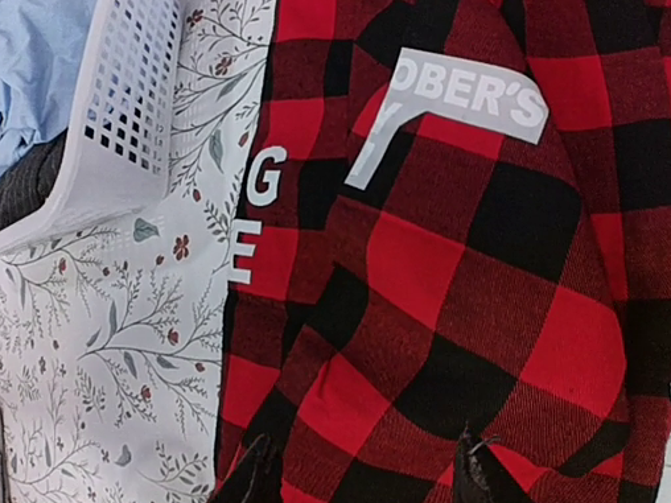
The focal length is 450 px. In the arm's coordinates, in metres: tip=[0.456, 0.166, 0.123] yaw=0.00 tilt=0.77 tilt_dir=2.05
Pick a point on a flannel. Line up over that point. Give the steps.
Flannel: at (503, 289)
Going straight down, the gripper lands at: (454, 394)
Gap right in the picture: about 0.022 m
Gap up in the picture: about 0.041 m
Picture right, in the arm's axes = (cos(yaw), sin(yaw)) = (cos(0.00), sin(0.00)) = (1.000, 0.000)
Picture up, in the arm's axes = (-sin(yaw), cos(yaw)) = (0.000, 1.000)
Move = gap right * picture right + gap up * picture up = 0.022 * (1.000, 0.000) + 0.041 * (0.000, 1.000) = (0.022, 0.041) m
Target = tip + move = (0.456, 0.166) + (0.022, 0.041) = (0.478, 0.207) m
Distance to move = sqrt(0.022^2 + 0.041^2) = 0.047 m
Lined up to begin with (within 0.02 m)? 0.047 >= 0.02, so no
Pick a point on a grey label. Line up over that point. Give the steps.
Grey label: at (492, 98)
Going straight down, the gripper lands at: (454, 394)
Gap right in the picture: about 0.026 m
Gap up in the picture: about 0.118 m
Picture right, in the arm's axes = (cos(yaw), sin(yaw)) = (cos(0.00), sin(0.00)) = (1.000, 0.000)
Picture up, in the arm's axes = (-sin(yaw), cos(yaw)) = (0.000, 1.000)
Move = gap right * picture right + gap up * picture up = 0.026 * (1.000, 0.000) + 0.118 * (0.000, 1.000) = (0.026, 0.118) m
Target = tip + move = (0.456, 0.166) + (0.026, 0.118) = (0.482, 0.284) m
Distance to move = sqrt(0.026^2 + 0.118^2) = 0.121 m
Lined up to begin with (within 0.02 m)? 0.121 >= 0.02, so no
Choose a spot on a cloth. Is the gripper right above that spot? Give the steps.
Cloth: at (21, 40)
Going straight down, the gripper lands at: (454, 394)
Gap right in the picture: about -0.286 m
Gap up in the picture: about 0.233 m
Picture right, in the arm's axes = (cos(yaw), sin(yaw)) = (cos(0.00), sin(0.00)) = (1.000, 0.000)
Picture up, in the arm's axes = (-sin(yaw), cos(yaw)) = (0.000, 1.000)
Move = gap right * picture right + gap up * picture up = -0.286 * (1.000, 0.000) + 0.233 * (0.000, 1.000) = (-0.286, 0.233) m
Target = tip + move = (0.456, 0.166) + (-0.286, 0.233) = (0.170, 0.399) m
Distance to move = sqrt((-0.286)^2 + 0.233^2) = 0.369 m
Lined up (within 0.02 m)? 0.369 >= 0.02, so no
